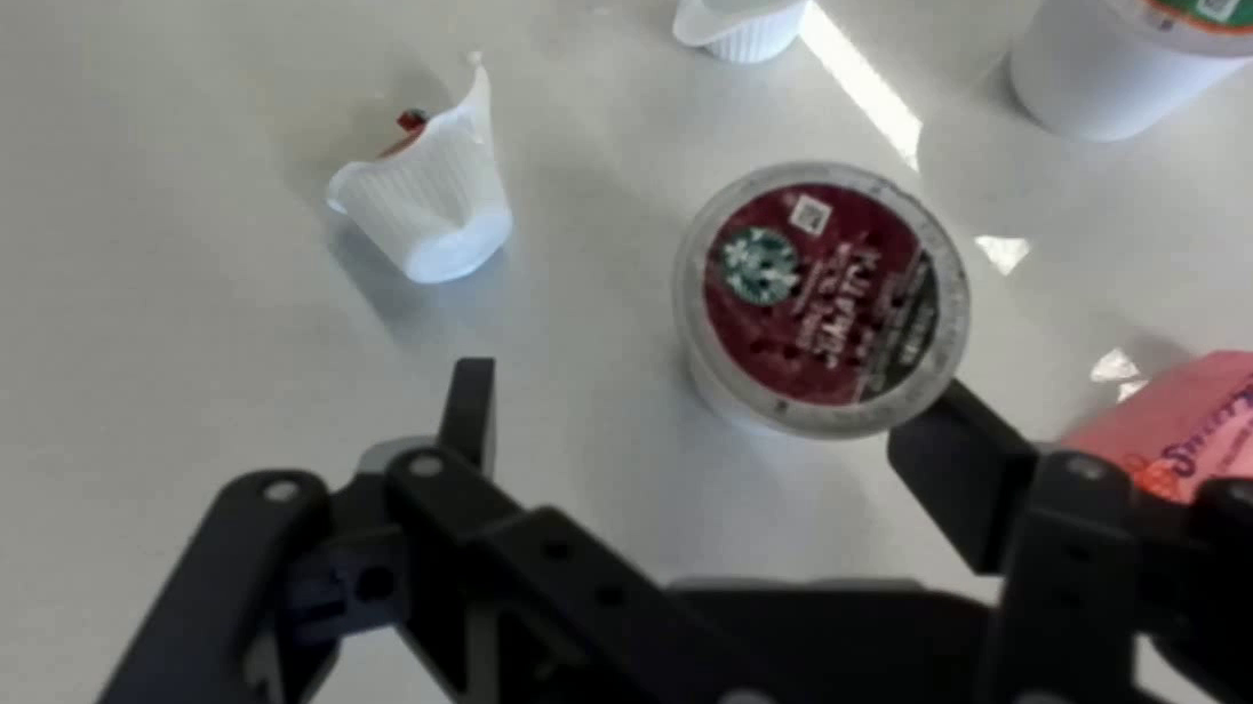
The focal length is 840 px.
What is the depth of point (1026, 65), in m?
0.195
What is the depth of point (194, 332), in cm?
20.3
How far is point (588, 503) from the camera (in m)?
0.184
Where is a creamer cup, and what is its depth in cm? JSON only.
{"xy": [440, 191], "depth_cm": 18.6}
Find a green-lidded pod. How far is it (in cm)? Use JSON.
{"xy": [1132, 31], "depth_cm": 15.9}
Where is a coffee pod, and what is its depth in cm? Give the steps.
Location: (822, 300)
Endpoints: (673, 301), (970, 301)
Apparent size = 970 - 673 = 297 px
Actual size ≈ 4.9 cm
Depth = focal length · actual size / apparent size = 840 · 4.9 / 297 = 13.9 cm
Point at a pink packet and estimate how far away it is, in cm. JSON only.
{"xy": [1212, 418], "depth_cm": 16.8}
